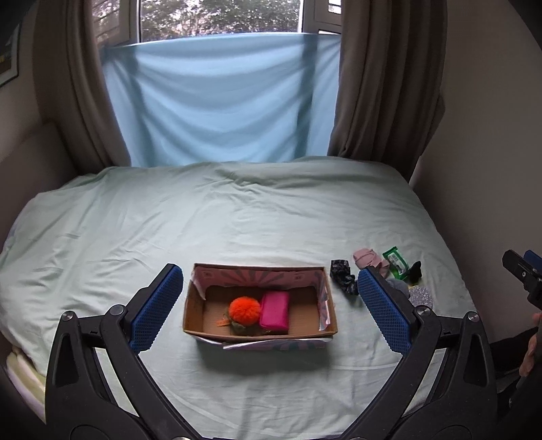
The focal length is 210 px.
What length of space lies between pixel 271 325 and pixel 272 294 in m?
0.079

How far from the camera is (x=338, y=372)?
346 millimetres

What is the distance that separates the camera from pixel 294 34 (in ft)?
2.272

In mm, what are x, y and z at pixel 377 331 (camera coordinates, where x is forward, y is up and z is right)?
(415, -309, 273)

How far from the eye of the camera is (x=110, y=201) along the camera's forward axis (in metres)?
0.707

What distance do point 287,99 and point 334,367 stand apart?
105.4 centimetres

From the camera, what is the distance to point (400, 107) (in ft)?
2.564

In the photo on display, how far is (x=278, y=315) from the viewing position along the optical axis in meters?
0.426

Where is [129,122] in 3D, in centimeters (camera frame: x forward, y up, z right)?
(88.1, 48.6, -77.6)

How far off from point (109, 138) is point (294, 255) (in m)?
1.055

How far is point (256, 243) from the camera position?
619 mm

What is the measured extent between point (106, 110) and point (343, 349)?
1344 millimetres

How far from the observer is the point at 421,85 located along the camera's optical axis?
65.5cm

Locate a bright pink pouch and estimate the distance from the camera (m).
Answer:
(275, 310), 0.436 m

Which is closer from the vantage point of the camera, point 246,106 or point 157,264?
point 157,264

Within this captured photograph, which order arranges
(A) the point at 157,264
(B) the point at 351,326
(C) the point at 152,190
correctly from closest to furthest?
(B) the point at 351,326, (A) the point at 157,264, (C) the point at 152,190

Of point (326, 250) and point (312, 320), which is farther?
point (326, 250)

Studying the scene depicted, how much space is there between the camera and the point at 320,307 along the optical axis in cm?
45.2
